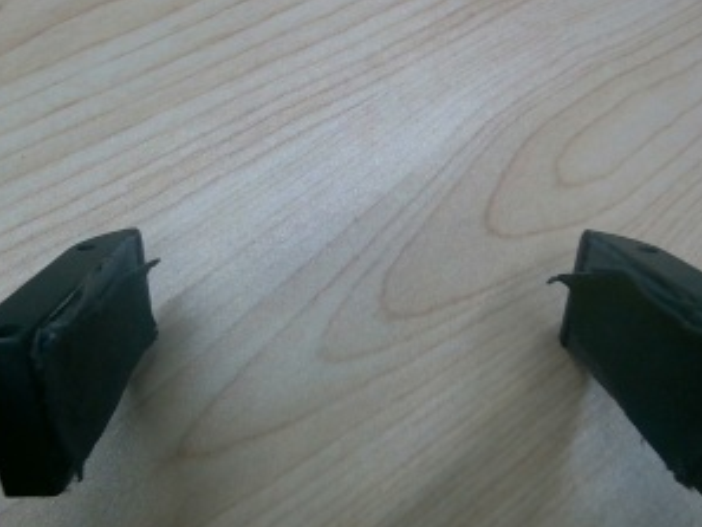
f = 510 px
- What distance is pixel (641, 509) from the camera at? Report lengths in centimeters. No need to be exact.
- 10 cm, roughly.
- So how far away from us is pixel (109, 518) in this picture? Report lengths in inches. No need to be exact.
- It's roughly 4 in from the lens.
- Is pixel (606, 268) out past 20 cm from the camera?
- No.
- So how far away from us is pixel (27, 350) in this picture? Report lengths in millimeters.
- About 59 mm.
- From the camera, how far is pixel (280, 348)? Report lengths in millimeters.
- Pixel (280, 348) sits about 105 mm away.
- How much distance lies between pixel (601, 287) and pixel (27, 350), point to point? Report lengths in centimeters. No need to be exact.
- Just about 9 cm.
